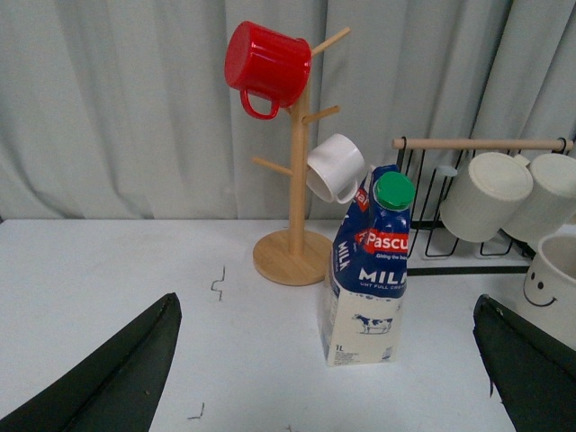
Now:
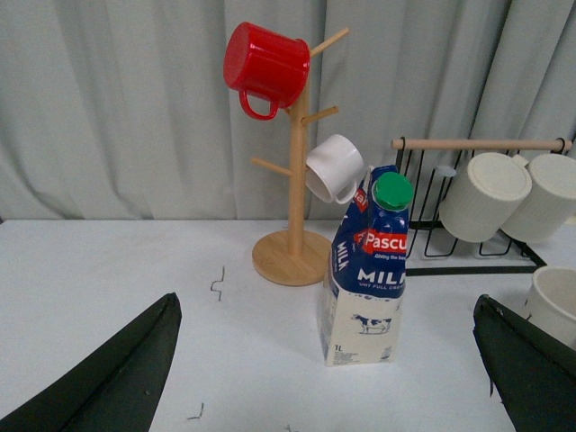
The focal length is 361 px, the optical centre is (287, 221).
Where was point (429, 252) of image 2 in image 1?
[430, 252]
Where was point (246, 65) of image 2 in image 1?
[247, 64]
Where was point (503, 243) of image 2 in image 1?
[504, 243]
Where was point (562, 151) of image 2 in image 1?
[563, 151]
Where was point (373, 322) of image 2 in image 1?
[374, 322]
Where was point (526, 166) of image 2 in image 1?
[527, 166]
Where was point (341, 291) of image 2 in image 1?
[342, 290]
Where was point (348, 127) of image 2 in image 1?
[349, 126]
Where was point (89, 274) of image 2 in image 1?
[89, 274]
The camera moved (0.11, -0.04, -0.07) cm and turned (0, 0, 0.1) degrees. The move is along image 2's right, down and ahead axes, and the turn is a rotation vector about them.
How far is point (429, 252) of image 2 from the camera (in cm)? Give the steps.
Match in image 1: (430, 252)
Lens distortion: small
With the camera's turn undone = (430, 252) rotated by (0, 0, -0.1) degrees = (430, 252)
Shift in x = 430 - 429 = 1 px, too small to triangulate
Depth by eye ≈ 55.0 cm
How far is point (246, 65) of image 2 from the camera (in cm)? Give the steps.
Match in image 1: (247, 64)
Lens distortion: small
With the camera's turn undone = (247, 64) rotated by (0, 0, -0.1) degrees = (247, 64)
Shift in x = 247 - 246 = 1 px, too small to triangulate
Depth by eye ≈ 34.6 cm
